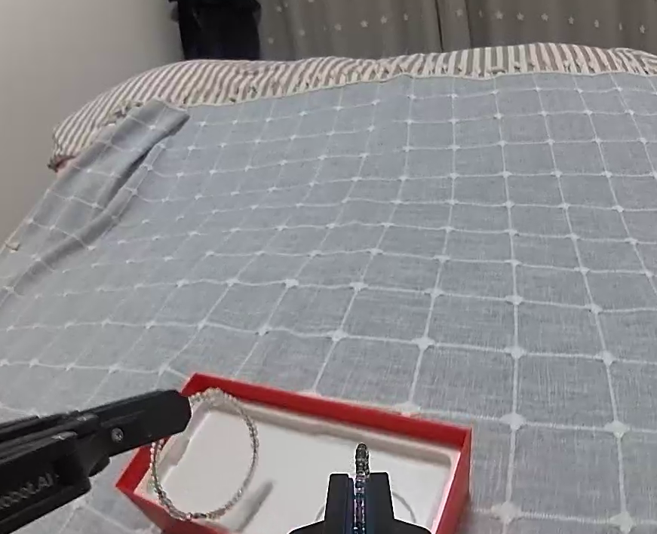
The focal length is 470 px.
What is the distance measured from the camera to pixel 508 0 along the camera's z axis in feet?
6.18

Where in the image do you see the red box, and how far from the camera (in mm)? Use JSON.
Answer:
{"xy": [452, 485], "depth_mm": 196}

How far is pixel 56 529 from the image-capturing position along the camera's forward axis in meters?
0.26

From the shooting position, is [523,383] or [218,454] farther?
[523,383]

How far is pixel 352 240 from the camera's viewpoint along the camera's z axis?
0.54 m

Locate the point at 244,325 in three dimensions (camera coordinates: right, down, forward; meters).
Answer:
(-0.079, 0.054, 0.431)

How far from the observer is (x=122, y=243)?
2.336ft

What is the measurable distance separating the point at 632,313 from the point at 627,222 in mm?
191

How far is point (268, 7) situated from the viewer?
8.045 ft

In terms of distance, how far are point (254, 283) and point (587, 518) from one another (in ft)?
1.28

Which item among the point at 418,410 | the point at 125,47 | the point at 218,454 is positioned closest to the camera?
the point at 218,454

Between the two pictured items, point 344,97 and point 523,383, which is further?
point 344,97

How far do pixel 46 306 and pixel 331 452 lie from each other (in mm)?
534

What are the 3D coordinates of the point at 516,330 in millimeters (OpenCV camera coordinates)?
(157, 49, 362)

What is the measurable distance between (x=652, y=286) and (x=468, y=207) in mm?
258

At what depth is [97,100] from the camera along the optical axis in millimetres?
1028

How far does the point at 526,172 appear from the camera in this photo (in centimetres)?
60.8

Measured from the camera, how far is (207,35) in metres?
2.41

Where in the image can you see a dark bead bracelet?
(360,464)
